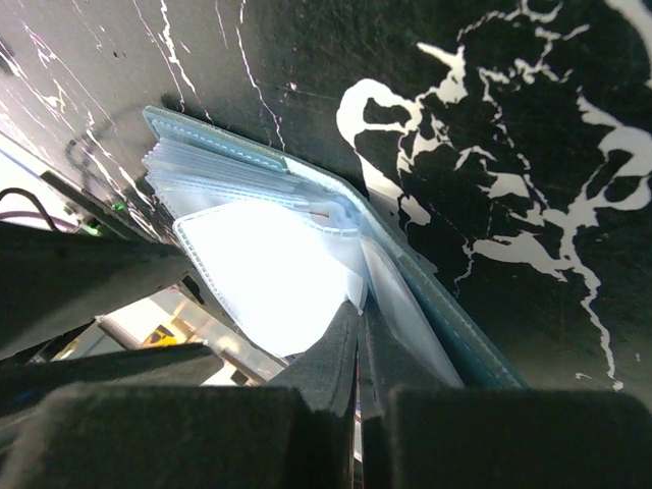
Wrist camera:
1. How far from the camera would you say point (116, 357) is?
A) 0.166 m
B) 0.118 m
B
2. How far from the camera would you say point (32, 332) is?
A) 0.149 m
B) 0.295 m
A
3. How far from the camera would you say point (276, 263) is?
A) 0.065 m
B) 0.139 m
B
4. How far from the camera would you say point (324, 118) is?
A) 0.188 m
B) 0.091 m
B
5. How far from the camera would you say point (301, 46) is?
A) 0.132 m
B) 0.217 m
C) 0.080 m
C
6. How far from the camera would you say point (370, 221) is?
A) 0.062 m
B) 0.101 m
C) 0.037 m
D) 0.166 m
B
